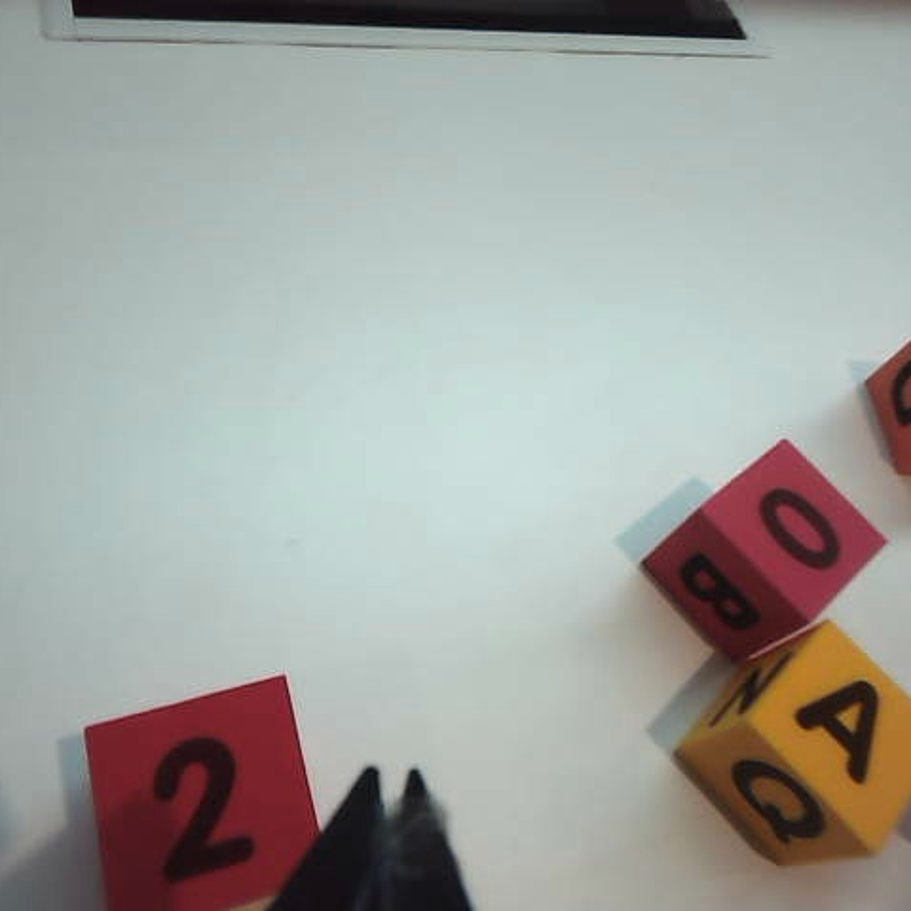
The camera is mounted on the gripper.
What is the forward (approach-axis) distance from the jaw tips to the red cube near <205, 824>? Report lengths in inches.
3.0 in
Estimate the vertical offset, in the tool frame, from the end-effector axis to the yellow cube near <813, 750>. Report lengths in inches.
down: 4.8 in
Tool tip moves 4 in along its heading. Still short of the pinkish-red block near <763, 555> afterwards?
yes
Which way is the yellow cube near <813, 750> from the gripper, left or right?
right
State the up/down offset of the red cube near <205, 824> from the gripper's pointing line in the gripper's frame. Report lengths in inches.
down: 4.0 in
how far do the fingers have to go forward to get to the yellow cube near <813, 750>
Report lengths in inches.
4.7 in
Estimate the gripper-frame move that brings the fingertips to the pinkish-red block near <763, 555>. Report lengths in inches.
right: 4.1 in, down: 3.5 in, forward: 6.8 in
